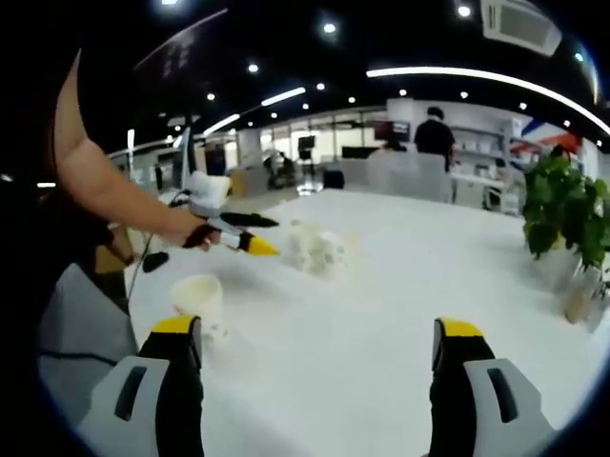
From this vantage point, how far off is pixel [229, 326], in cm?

27.5 centimetres.

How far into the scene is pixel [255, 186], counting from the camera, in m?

5.200 metres.

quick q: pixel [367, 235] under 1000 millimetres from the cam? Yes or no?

Yes.

